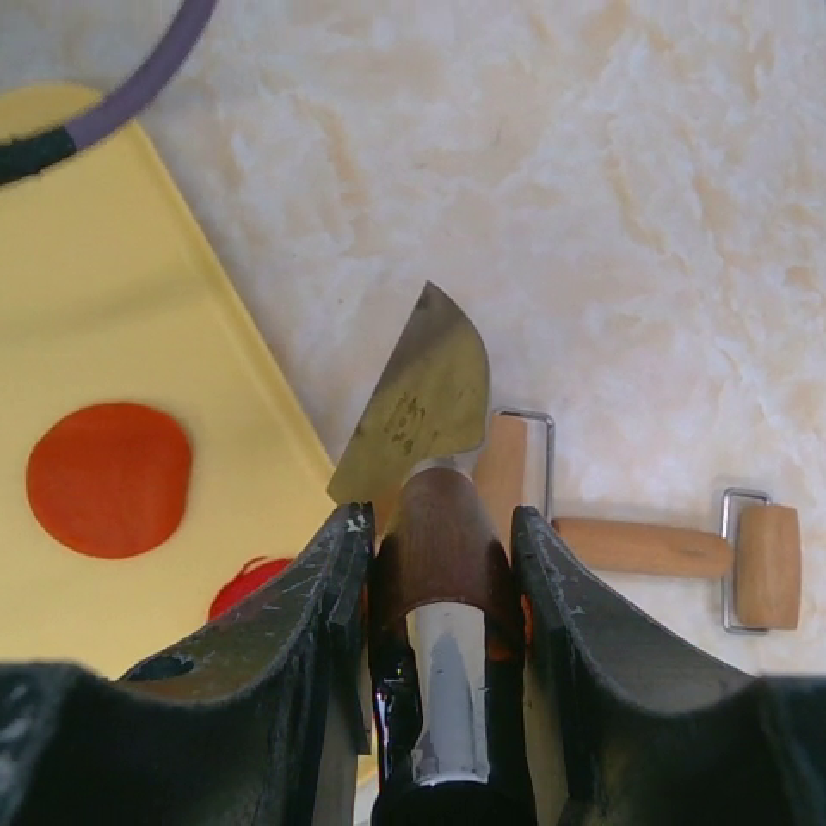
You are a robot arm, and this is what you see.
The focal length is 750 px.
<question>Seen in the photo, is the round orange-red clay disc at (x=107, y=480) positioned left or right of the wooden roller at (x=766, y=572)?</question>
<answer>Left.</answer>
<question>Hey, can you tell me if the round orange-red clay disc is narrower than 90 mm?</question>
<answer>Yes.</answer>
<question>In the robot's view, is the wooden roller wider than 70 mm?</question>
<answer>No.</answer>
